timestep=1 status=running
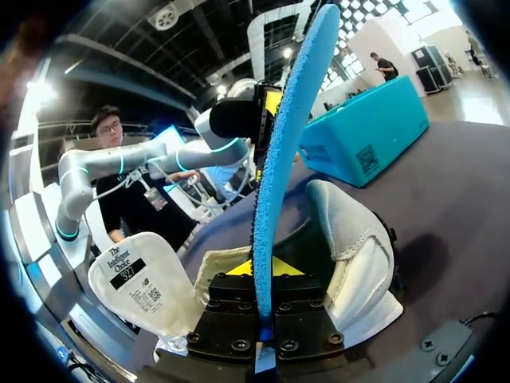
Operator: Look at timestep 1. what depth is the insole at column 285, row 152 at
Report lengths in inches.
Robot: 2.2 inches
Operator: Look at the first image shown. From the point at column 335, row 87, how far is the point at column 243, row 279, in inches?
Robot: 323.0 inches
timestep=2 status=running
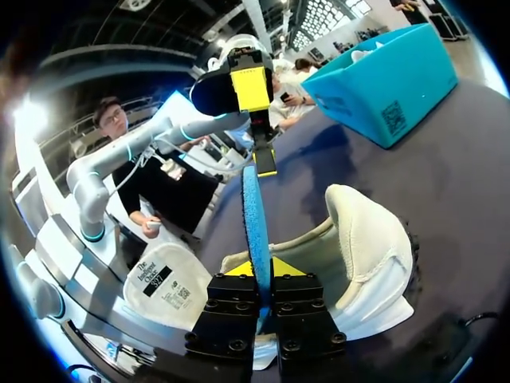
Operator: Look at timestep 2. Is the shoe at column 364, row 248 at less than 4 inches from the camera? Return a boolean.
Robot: True
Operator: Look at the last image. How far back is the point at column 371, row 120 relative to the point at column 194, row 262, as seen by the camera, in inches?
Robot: 2.7 inches
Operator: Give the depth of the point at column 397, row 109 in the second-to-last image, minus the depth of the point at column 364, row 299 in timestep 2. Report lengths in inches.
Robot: 6.6 inches
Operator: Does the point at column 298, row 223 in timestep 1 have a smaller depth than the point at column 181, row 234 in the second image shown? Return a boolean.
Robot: True
